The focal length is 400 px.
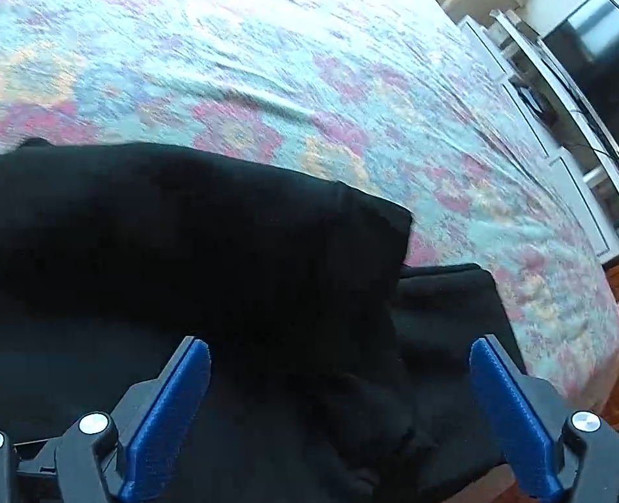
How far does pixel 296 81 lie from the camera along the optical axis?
0.385 meters

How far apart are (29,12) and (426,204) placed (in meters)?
0.431

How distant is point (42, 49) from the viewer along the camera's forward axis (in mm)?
232

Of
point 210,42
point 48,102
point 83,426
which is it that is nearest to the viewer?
point 83,426

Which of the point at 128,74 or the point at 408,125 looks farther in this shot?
the point at 408,125

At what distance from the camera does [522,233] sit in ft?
1.641

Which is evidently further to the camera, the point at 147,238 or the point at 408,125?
the point at 408,125

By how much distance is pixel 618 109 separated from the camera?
4.146 feet

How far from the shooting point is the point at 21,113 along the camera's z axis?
0.203 metres

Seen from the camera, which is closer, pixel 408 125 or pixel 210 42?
pixel 210 42

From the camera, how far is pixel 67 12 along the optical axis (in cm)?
26.1

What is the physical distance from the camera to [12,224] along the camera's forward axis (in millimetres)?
137

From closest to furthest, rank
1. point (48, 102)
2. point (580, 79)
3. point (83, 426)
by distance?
point (83, 426)
point (48, 102)
point (580, 79)

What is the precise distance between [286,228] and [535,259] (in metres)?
0.437

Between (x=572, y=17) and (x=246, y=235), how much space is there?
2.171 meters

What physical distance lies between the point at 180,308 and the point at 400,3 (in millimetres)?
915

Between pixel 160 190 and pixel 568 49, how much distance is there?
2086 millimetres

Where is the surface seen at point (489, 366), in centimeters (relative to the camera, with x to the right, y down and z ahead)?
(4.8, 3.1, 9.7)

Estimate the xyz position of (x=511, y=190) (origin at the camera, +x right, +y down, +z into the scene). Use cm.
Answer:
(31.0, -9.3, 55.7)

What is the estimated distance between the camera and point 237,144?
0.972 ft

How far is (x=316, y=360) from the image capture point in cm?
19.1

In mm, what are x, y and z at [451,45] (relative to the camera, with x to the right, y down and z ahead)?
(338, -499, 835)

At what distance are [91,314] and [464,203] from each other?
1.341ft
